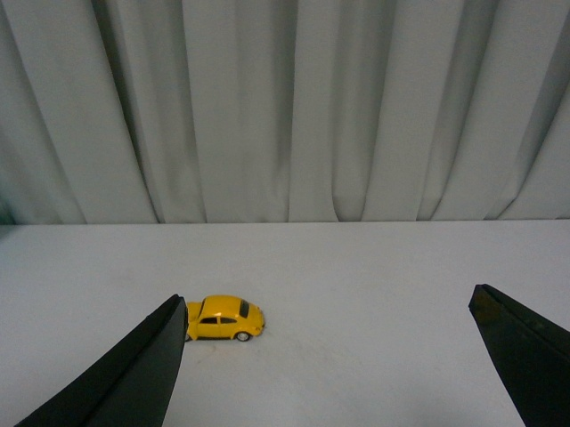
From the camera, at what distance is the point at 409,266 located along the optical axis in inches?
21.56

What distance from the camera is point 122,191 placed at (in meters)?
0.55

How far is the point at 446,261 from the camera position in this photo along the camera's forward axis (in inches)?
22.07

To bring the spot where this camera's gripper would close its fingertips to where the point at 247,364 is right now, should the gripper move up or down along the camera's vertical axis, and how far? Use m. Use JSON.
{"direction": "down", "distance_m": 0.135}

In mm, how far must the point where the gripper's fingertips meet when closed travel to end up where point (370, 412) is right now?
293

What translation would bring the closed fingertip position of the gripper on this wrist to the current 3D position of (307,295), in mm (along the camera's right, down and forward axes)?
(22, 83, 378)

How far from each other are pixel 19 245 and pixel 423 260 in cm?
67.6

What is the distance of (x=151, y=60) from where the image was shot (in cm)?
44.4

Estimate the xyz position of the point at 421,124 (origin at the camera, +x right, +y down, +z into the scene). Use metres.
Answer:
(0.185, -0.126, 0.480)

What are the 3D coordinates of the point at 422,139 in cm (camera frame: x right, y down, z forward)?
(19.1, -11.0, 49.3)

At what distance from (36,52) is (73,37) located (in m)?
0.05

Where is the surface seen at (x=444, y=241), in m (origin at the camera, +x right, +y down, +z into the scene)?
(0.273, 0.041, 0.604)

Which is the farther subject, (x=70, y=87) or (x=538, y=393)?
(x=70, y=87)

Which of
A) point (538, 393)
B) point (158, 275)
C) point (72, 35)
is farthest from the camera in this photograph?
point (158, 275)

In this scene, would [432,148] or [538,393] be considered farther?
[432,148]

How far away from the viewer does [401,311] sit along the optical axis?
1.470 feet

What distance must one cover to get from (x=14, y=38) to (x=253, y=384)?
48.3 cm

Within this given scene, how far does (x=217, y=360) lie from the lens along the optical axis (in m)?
0.38

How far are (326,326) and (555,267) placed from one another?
39.4 centimetres

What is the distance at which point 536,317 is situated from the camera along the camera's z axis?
0.08 m

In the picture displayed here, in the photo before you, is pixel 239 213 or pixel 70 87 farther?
pixel 239 213

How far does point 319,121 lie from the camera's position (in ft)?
1.56

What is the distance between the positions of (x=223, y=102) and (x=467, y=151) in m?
0.36

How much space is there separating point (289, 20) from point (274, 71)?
6.1 cm

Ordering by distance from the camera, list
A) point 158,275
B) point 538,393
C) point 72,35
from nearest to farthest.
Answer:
point 538,393 → point 72,35 → point 158,275

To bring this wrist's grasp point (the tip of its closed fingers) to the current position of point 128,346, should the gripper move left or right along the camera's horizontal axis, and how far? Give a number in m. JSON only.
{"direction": "left", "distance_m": 0.043}

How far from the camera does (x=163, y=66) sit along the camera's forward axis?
0.45 m
